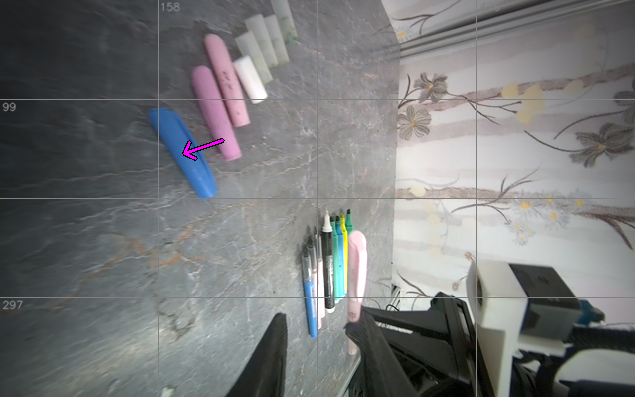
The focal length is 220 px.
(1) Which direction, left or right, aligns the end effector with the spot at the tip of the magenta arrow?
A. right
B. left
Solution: B
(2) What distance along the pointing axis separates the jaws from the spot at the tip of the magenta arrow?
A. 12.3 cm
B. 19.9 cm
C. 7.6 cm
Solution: C
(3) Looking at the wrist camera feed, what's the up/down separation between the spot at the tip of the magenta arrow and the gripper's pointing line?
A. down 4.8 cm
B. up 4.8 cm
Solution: B
